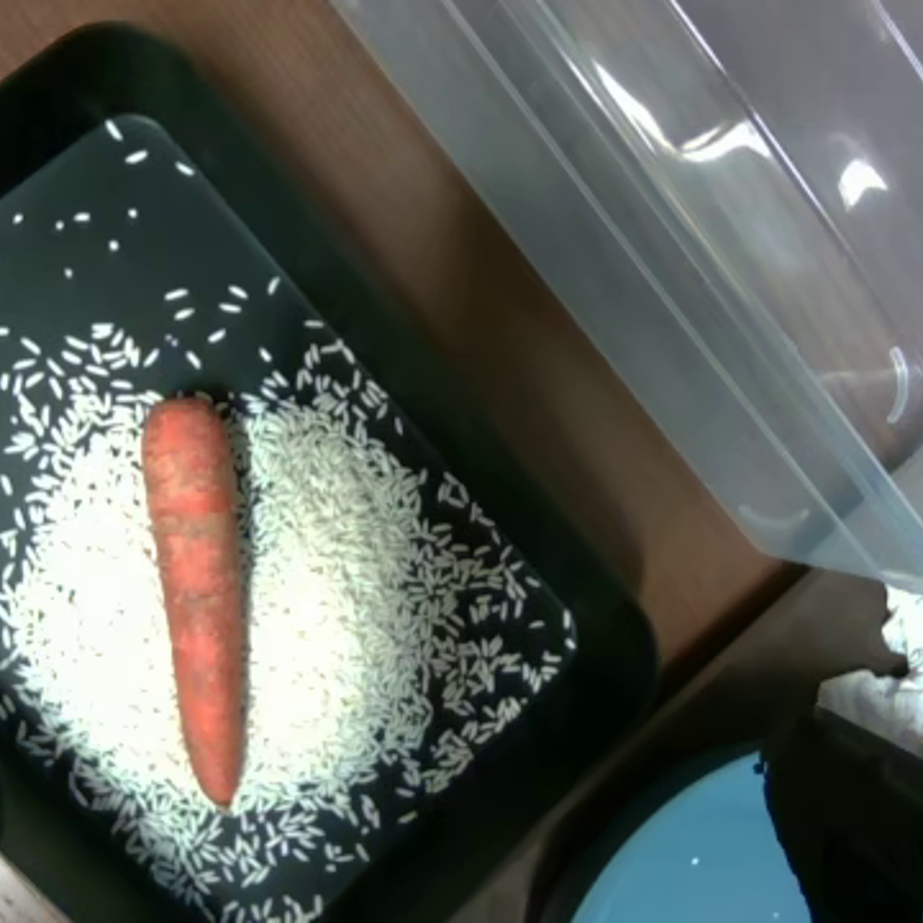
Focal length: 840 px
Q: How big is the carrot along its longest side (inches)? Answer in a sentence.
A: End to end, the carrot spans about 5.0 inches.
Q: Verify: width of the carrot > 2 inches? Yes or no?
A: No.
